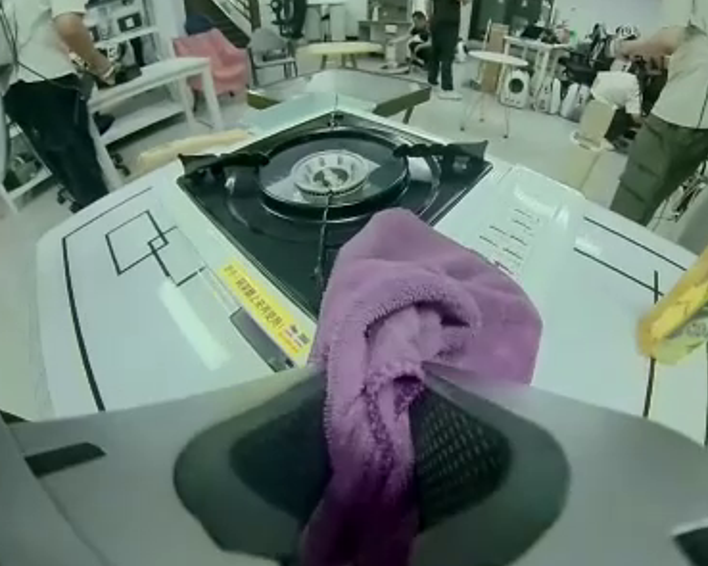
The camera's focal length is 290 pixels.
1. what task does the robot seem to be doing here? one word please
cleaning
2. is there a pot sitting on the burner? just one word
no
3. what depth is the point at (144,332) at
(in inches) Roughly is fine.
10 inches
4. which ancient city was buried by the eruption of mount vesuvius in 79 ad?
the roman city of pompeii was buried by the eruption.
5. Quick one: depth of the point at (603,162) (inches)? Roughly is fine.
76 inches
6. The point at (501,146) is how far from the camera (inches)? Roughly is fine.
81 inches
7. distance camera the stove at pixel (323,179)
(in inches) Roughly is fine.
10 inches
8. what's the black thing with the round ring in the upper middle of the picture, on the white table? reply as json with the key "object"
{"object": "gas stove"}
